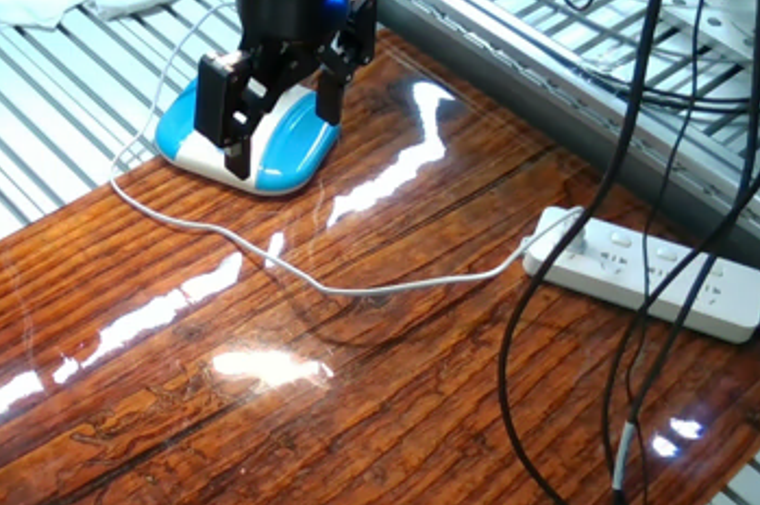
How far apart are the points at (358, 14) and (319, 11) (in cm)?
8.7
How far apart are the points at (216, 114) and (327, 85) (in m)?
0.12
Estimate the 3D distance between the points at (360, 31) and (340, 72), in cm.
3.1
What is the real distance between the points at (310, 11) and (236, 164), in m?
0.13
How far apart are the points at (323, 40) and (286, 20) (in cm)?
5.3
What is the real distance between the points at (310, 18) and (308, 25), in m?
0.004
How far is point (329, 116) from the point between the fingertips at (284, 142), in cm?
4.3
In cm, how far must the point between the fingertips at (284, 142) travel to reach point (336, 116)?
4.5
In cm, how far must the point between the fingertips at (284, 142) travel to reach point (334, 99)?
4.9
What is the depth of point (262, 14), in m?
0.62
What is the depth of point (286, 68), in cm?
65.9
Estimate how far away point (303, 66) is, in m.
0.69
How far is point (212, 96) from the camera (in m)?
0.65
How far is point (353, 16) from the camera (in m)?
0.70
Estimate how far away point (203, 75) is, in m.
0.65
